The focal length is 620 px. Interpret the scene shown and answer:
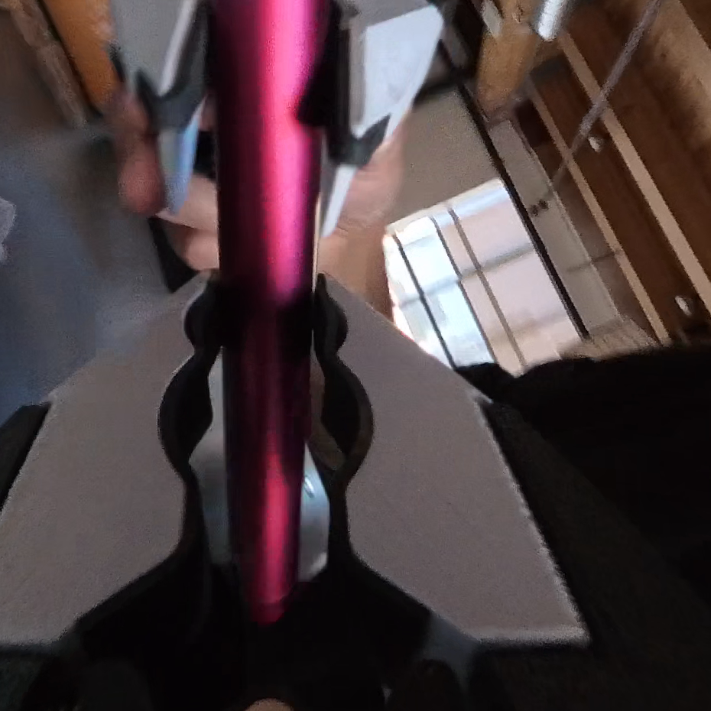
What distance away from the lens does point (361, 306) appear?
0.120 meters

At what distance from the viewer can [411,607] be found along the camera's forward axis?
0.069m

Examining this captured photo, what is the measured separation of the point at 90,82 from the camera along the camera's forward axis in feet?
1.214

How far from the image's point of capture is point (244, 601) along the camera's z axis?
16.4cm

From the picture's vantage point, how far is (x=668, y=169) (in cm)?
475.9

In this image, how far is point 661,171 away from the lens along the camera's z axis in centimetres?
476.2

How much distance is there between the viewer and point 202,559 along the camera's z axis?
80 mm

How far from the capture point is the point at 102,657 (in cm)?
6.2
